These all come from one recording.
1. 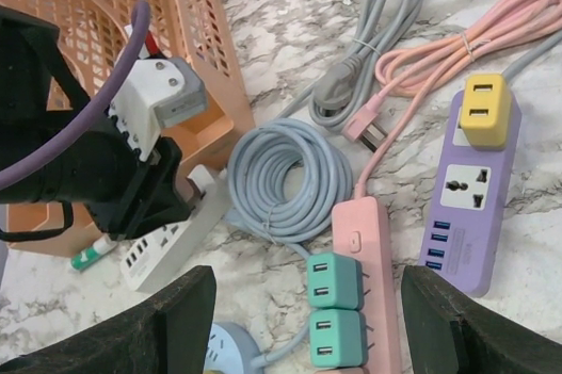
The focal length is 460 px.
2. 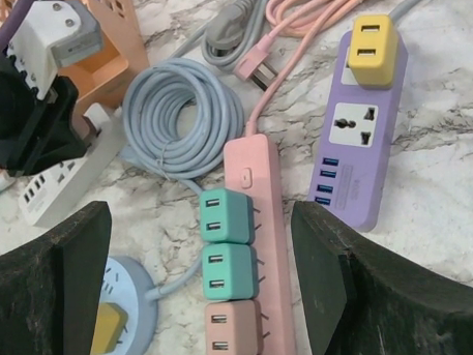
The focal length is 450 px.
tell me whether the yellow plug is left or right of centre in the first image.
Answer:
Right.
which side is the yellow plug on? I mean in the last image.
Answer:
Right.
